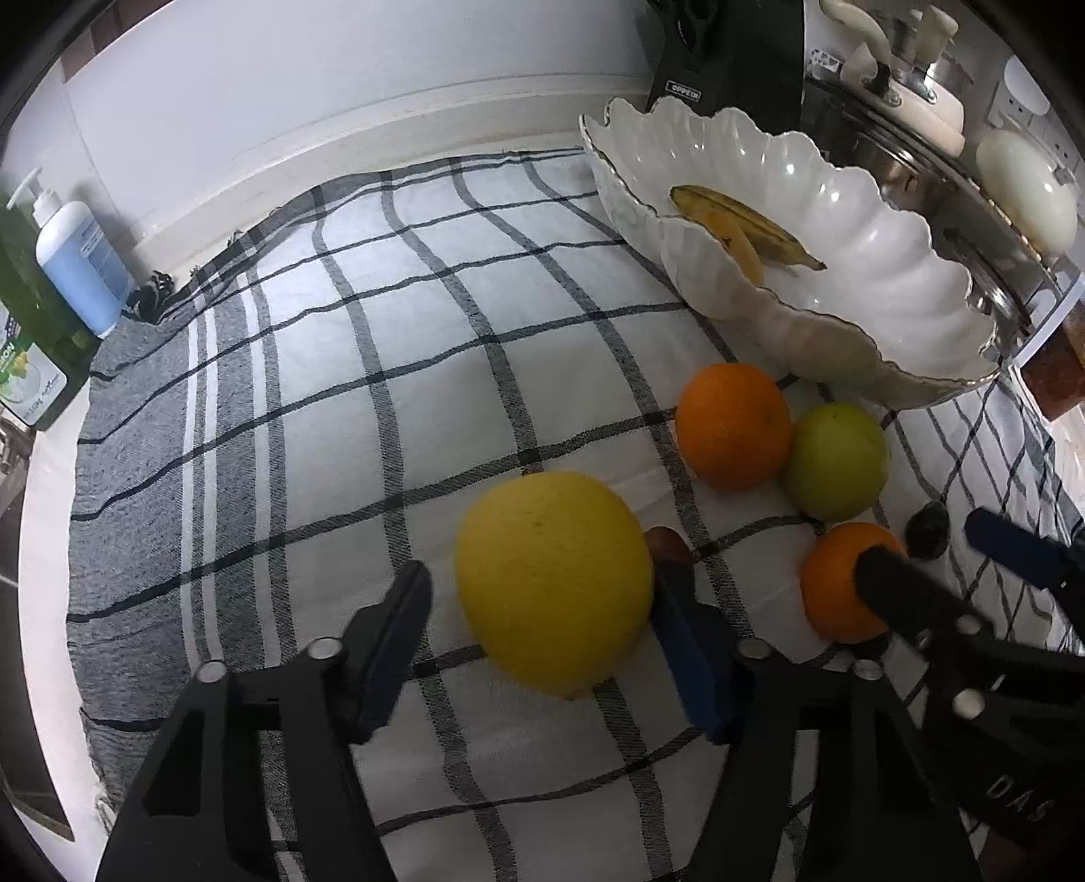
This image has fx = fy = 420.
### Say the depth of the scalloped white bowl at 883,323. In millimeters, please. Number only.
200

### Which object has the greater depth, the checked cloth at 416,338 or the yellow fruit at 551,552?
checked cloth

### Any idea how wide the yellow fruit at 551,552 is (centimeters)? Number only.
4.8

